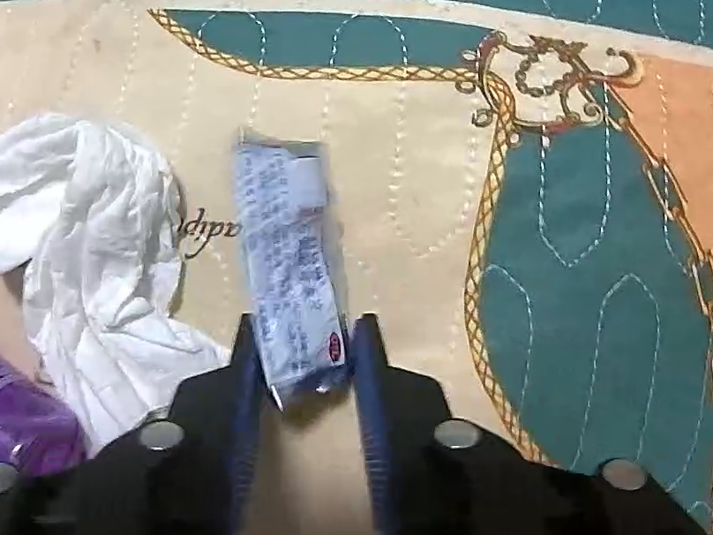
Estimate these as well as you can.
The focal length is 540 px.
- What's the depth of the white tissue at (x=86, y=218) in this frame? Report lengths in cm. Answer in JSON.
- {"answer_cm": 12.2}
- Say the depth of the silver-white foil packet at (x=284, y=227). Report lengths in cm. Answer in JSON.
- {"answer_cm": 12.5}
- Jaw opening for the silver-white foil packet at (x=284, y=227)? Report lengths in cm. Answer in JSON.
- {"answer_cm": 2.0}
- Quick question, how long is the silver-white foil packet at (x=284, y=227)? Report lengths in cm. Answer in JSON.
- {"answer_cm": 6.1}
